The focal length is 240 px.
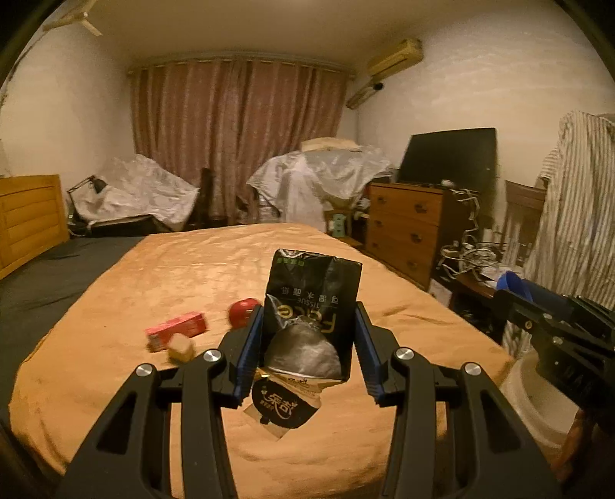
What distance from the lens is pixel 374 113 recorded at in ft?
7.657

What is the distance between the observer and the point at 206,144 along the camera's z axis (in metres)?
2.228

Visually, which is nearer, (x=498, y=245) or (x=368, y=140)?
(x=498, y=245)

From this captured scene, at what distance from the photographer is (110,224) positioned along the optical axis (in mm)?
1243

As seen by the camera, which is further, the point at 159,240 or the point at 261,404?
the point at 159,240

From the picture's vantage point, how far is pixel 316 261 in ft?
0.323

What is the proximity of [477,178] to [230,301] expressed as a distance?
1.507 m

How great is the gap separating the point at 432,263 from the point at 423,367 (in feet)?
4.538

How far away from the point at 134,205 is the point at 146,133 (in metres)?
1.125

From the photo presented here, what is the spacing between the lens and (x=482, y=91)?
102.8 cm

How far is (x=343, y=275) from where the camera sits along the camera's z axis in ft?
0.320

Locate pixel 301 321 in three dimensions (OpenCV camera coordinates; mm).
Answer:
(-4, 26, 88)

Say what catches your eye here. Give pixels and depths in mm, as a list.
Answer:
- brown wrapper (286,403): 85 mm
- bed (192,269): 766 mm

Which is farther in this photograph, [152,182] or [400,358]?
[152,182]

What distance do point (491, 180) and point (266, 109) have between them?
2.385 meters

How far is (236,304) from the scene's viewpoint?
1.427 ft

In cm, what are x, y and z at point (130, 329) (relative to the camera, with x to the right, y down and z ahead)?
(-40.6, 17.1, 39.7)

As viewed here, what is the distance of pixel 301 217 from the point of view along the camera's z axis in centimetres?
207.8
